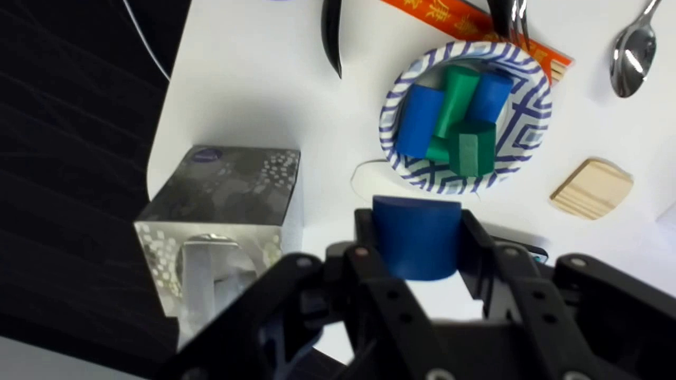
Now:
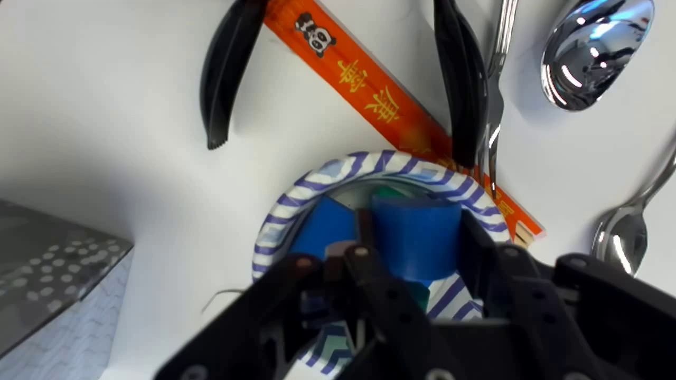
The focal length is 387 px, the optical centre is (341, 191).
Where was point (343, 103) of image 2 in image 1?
[410, 17]
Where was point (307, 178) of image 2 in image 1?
[402, 77]
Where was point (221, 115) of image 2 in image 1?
[338, 54]
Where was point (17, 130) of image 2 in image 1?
[216, 101]
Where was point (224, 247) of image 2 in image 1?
[354, 137]
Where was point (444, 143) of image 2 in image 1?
[486, 21]
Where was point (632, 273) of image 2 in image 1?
[644, 73]
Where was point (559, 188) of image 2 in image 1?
[579, 26]
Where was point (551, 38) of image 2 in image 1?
out of view
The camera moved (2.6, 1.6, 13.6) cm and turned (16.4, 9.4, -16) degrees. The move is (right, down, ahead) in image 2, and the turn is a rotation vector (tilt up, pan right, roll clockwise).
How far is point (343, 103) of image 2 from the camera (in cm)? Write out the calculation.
Match in image 1: (410, 17)
Lens distortion: small
With the camera's turn undone = (410, 17) rotated by (-16.4, -9.4, 16) degrees = (370, 153)
Disparity in y = 153 - 103 = 50 px
Pixels from centre = 153 - 191 = -38 px
Depth = (focal length * move down - pixels from centre * move ahead) / disparity = (387 * 1.6 - (-38) * 13.6) / 50 = (619.2 - (-516.8)) / 50 = 1136 / 50 = 22.7 cm
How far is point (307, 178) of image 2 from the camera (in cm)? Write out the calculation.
Match in image 1: (402, 77)
Lens distortion: small
With the camera's turn undone = (402, 77) rotated by (-16.4, -9.4, 16) degrees = (350, 202)
Disparity in x = 350 - 307 = 43 px
Pixels from centre = 350 - 341 = 9 px
Depth = (focal length * move right - pixels from centre * move ahead) / disparity = (387 * 2.6 - 9 * 13.6) / 43 = (1006.2 - 122.4) / 43 = 883.8 / 43 = 20.6 cm
